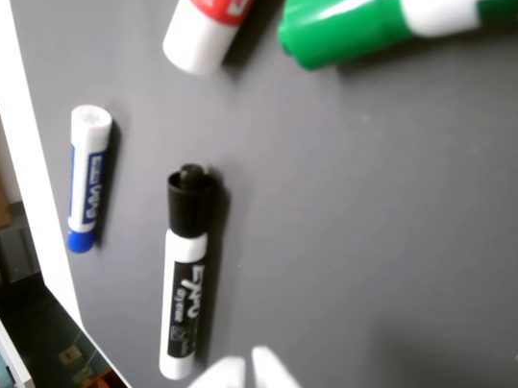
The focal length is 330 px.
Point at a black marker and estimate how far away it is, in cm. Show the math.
Pixel: (187, 276)
Endpoints: (165, 270), (204, 272)
Span in the image = sqrt((204 - 165)^2 + (272 - 270)^2) = 39 px
Physical span: about 1.7 cm
Distance = focal length * physical span / span in the image = 330 * 1.7 / 39 = 14.4 cm
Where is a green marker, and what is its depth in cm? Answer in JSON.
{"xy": [382, 1], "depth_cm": 5.9}
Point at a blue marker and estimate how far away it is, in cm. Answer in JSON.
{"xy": [88, 179], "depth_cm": 19.3}
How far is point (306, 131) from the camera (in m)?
0.091
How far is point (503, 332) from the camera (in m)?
0.071
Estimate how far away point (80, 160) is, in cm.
18.3
